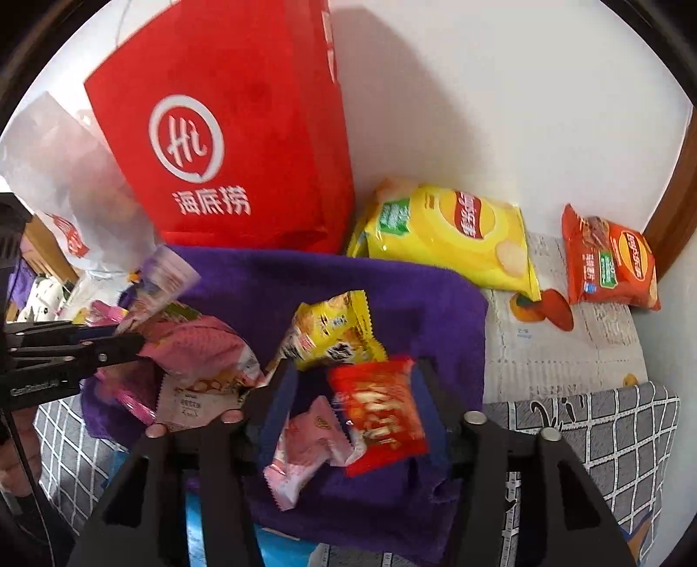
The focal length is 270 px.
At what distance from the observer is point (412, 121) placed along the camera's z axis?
0.219 metres

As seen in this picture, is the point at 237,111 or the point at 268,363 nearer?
the point at 237,111

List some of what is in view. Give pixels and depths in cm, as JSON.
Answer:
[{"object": "yellow packet", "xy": [336, 332], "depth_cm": 16.4}, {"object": "yellow chip bag", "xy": [449, 236], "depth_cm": 22.5}, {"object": "red snack packet", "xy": [377, 404], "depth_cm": 14.2}, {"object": "pink wrapper", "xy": [305, 441], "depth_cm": 13.5}, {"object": "purple cloth", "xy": [414, 305], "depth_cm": 21.0}]

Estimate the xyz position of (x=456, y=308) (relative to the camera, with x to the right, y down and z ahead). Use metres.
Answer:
(0.077, 0.008, 0.191)

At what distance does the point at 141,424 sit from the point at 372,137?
1.160 feet

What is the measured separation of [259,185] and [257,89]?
78mm

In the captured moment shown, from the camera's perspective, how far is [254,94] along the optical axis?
0.122 metres

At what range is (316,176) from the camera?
170mm

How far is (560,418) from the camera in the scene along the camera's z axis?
149 millimetres

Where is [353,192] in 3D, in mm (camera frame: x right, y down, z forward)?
(-1, -116, 285)

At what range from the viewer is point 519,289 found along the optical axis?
0.214 metres

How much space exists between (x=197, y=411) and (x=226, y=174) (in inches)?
7.19

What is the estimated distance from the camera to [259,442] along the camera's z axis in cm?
6.5

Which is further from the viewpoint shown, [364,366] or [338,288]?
[338,288]

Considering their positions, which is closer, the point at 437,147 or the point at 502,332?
the point at 502,332

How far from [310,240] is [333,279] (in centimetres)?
3.9

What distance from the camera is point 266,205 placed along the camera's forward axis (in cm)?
19.8

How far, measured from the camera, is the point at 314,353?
0.171 metres
